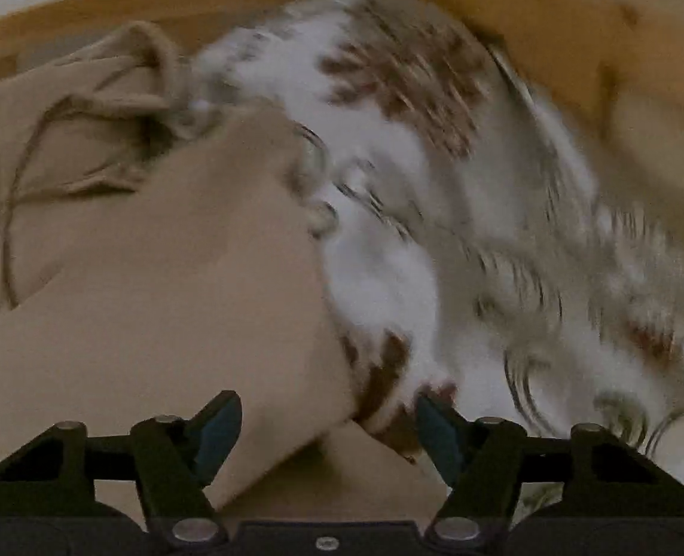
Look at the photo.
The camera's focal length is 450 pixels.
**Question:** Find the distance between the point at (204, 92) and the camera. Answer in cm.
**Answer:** 35.2

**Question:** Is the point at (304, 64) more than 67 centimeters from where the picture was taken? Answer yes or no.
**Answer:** no

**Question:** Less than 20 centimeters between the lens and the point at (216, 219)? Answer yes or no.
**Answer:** no

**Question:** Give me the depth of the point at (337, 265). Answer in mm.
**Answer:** 235

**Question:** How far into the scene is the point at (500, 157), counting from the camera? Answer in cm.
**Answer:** 30.1

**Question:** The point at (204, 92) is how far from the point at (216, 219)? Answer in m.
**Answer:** 0.173

